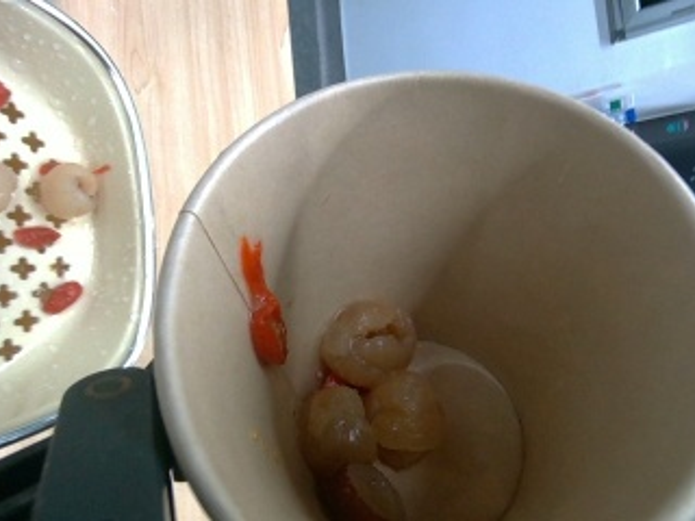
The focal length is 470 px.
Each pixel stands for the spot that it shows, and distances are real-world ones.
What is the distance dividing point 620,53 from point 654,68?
0.096 metres

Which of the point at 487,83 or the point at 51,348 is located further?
the point at 51,348

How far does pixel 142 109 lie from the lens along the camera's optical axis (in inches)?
13.34

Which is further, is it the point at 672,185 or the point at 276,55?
the point at 276,55

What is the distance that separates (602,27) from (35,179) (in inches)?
55.98

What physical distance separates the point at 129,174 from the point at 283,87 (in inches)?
12.82

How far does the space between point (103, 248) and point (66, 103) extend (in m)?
0.056

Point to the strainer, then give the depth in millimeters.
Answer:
[122,218], 187 millimeters

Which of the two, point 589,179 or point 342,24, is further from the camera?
point 342,24

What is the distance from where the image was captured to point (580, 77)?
1.241 meters

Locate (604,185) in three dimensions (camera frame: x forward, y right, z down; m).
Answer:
(0.081, 0.046, -0.013)

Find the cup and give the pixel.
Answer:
(589,270)

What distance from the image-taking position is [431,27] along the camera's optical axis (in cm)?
146.0

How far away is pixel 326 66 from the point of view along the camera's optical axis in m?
1.659

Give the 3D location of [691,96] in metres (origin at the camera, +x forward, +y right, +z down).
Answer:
(1.308, 1.000, -0.477)

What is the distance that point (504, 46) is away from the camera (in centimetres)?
134.6

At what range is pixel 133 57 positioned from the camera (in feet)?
1.109

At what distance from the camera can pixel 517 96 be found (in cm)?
8.5

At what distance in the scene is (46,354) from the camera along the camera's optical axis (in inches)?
6.78
